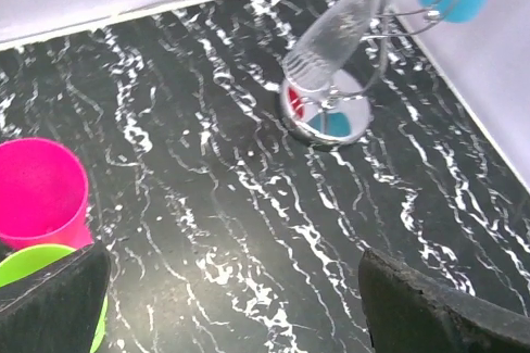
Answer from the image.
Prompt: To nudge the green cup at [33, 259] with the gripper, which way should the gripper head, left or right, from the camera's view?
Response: Left

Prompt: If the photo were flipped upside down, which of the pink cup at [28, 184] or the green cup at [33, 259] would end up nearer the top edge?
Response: The green cup

